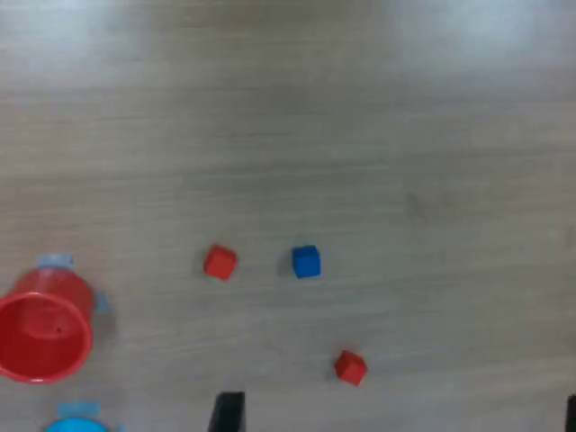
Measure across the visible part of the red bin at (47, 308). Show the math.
Actual size ~ 10.5 cm
Edges: (47, 268), (47, 382)
Size in the image = 382 - 268 = 114 px
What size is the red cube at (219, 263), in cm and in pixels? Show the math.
Actual size ~ 3.3 cm
Edges: (213, 277), (227, 248)
Size in the image = sqrt((227 - 213)**2 + (277 - 248)**2) = 32 px
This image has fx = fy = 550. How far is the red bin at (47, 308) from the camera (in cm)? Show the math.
Distance = focal length * actual size / size in the image = 550 * 10.5 / 114 = 50.7 cm
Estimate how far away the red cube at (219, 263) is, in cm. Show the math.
Distance = focal length * actual size / size in the image = 550 * 3.3 / 32 = 56.7 cm
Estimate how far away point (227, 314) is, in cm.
60.3
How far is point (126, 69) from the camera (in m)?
0.501
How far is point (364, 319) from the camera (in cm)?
63.9
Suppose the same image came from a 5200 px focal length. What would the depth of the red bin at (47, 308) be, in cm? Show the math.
Distance = focal length * actual size / size in the image = 5200 * 10.5 / 114 = 478.9 cm
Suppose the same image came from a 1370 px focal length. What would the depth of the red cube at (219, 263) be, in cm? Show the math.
Distance = focal length * actual size / size in the image = 1370 * 3.3 / 32 = 141.3 cm
